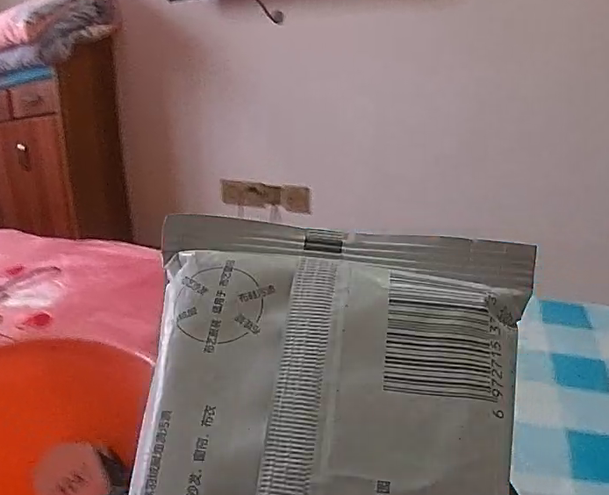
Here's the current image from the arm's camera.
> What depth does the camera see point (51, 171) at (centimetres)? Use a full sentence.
From where the picture was taken, point (51, 171) is about 189.4cm away.
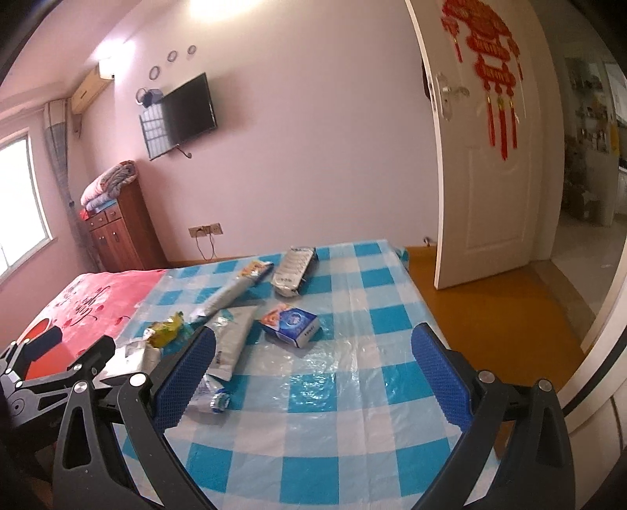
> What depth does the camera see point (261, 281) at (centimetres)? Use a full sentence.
From where the picture was taken, point (261, 281) is about 48.8cm away.
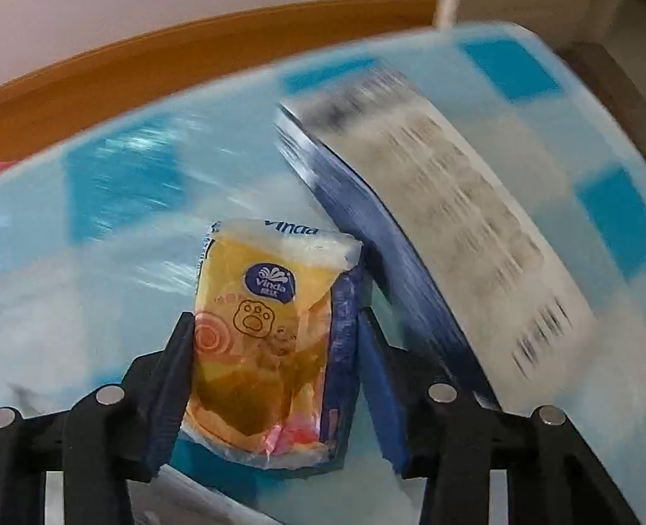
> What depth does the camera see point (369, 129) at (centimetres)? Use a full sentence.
From where the picture was taken, point (369, 129) is about 12.8cm away.
